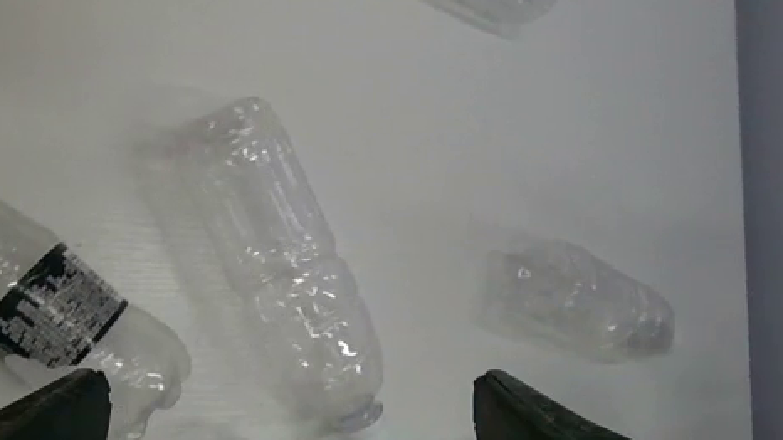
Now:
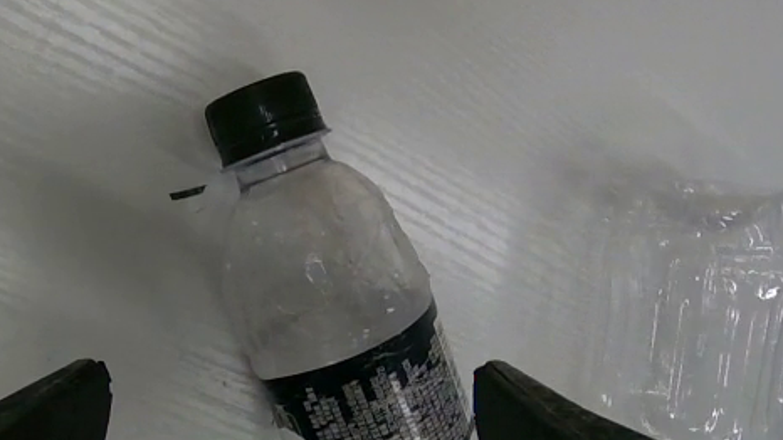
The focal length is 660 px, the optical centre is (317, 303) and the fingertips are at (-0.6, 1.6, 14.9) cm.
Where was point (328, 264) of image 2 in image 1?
out of view
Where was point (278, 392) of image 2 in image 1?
out of view
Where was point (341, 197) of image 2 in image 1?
out of view
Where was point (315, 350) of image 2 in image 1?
out of view
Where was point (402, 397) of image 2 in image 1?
[57, 297]
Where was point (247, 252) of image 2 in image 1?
out of view
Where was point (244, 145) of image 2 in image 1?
out of view
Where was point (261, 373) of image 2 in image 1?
out of view
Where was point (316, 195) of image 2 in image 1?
out of view
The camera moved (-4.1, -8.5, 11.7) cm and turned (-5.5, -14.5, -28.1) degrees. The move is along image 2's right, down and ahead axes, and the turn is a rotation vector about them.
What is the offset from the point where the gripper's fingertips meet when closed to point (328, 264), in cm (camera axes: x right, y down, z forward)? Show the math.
Same point in image 1: out of view, so can't triangulate
Depth by eye ≈ 16.6 cm
Right of the camera = (x - centre x) × depth / focal length = (328 - 317) × 16.6 / 660 = 0.3 cm
Down from the camera = (y - centre y) × depth / focal length = (264 - 303) × 16.6 / 660 = -1.0 cm
From the fingertips = (right, down, depth) - fingertips = (0.3, -1.0, 16.6) - (-0.6, 1.6, 14.9) = (0.9, -2.6, 1.7) cm
Between the fingers? no
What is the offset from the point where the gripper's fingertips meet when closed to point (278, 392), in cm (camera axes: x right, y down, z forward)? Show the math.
Same point in image 1: out of view, so can't triangulate
Depth by eye ≈ 17.4 cm
Right of the camera = (x - centre x) × depth / focal length = (278 - 317) × 17.4 / 660 = -1.0 cm
Down from the camera = (y - centre y) × depth / focal length = (392 - 303) × 17.4 / 660 = 2.3 cm
From the fingertips = (right, down, depth) - fingertips = (-1.0, 2.3, 17.4) - (-0.6, 1.6, 14.9) = (-0.4, 0.7, 2.5) cm
Between the fingers? no
